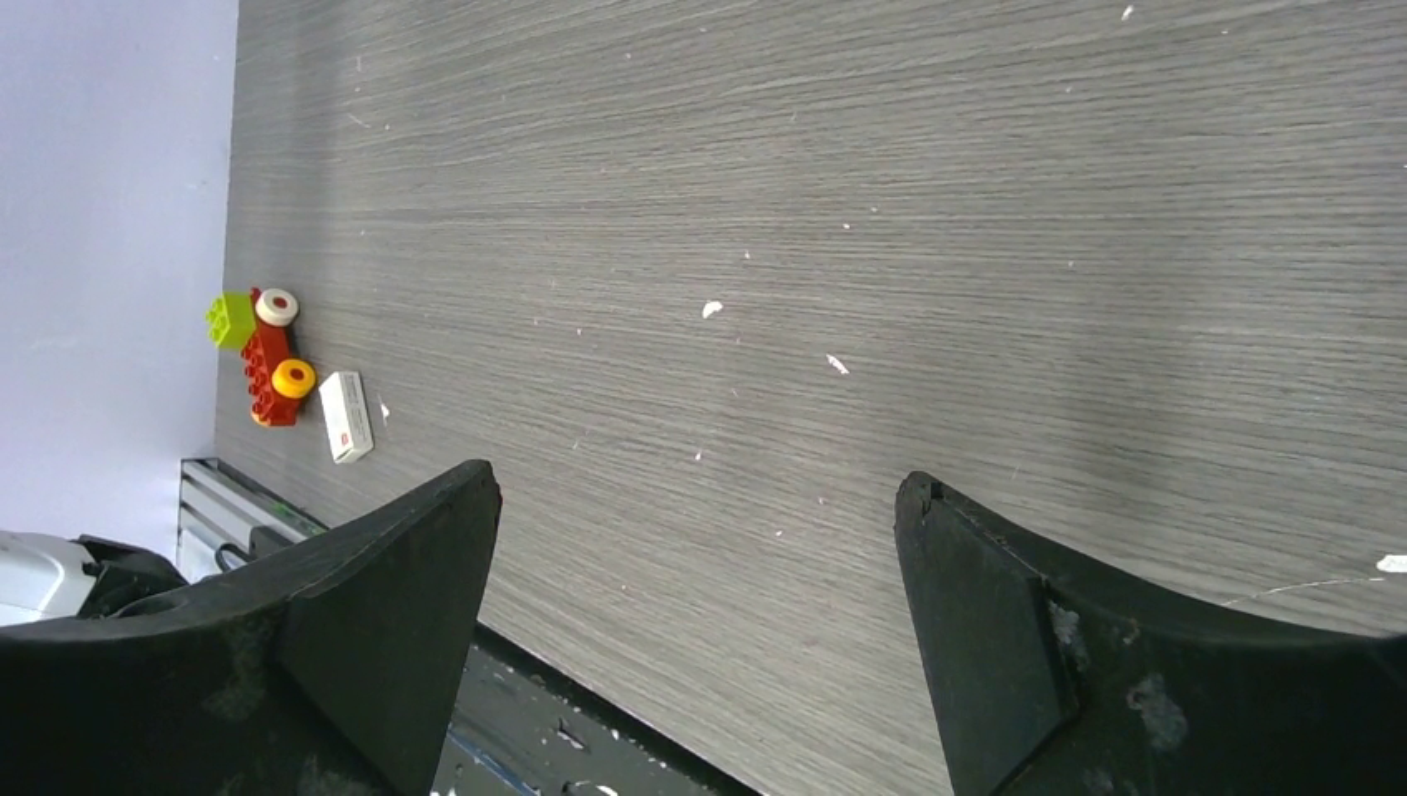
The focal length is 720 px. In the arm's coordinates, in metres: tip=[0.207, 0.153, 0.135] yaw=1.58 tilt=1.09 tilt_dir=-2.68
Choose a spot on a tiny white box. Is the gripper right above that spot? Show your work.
Tiny white box: at (344, 402)
Spot straight below the gripper: (930, 463)
Offset right in the image ≈ -0.396 m
Offset up in the image ≈ 0.029 m
Image right, in the arm's axes = (cos(yaw), sin(yaw)) = (cos(1.58), sin(1.58)) = (-0.009, 1.000)
Image up, in the arm's axes = (-sin(yaw), cos(yaw)) = (-1.000, -0.009)
Move = offset right · image right + offset up · image up = -0.396 · (-0.009, 1.000) + 0.029 · (-1.000, -0.009) = (-0.025, -0.396) m
Goal = tip + move = (0.207, 0.153) + (-0.025, -0.396) = (0.182, -0.243) m
Distance to move = √((-0.025)² + (-0.396)²) = 0.397 m
Lined up (within 0.02 m)? 0.397 ≥ 0.02, so no
